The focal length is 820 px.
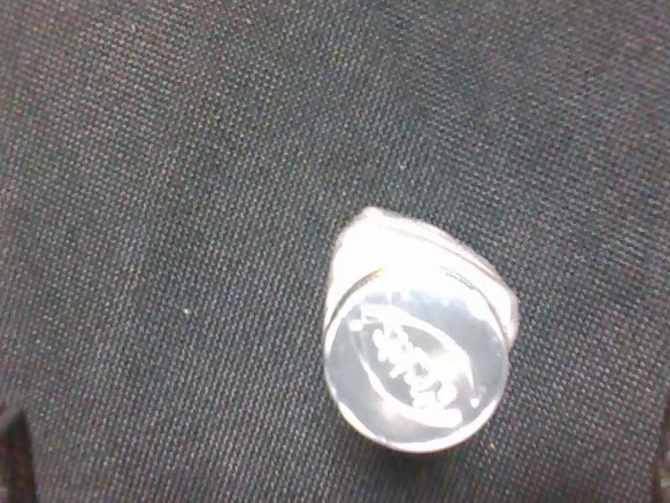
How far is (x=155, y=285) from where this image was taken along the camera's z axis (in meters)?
0.22

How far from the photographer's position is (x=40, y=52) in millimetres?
221

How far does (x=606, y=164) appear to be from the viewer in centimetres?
21.2

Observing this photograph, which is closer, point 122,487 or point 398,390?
point 398,390

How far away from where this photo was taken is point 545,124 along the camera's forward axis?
212 millimetres

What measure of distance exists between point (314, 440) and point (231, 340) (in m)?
0.04

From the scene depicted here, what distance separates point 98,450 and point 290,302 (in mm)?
69

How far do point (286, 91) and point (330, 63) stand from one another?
0.046ft

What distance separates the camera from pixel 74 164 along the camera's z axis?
0.22 m

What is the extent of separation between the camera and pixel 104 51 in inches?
8.64

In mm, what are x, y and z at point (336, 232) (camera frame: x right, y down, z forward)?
(0, -5, 220)

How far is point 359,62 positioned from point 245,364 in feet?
0.29

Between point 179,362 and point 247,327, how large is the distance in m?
0.02

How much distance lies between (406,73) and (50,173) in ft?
0.33

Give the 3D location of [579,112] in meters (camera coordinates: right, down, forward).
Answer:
(0.063, -0.036, 0.212)

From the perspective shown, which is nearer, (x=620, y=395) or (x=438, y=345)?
(x=438, y=345)

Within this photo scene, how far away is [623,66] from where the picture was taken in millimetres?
210

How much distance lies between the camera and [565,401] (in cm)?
21.9

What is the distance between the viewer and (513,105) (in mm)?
213

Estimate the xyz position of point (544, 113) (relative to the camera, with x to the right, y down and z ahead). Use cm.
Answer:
(5.4, -3.6, 21.2)

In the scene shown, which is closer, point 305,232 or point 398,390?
point 398,390
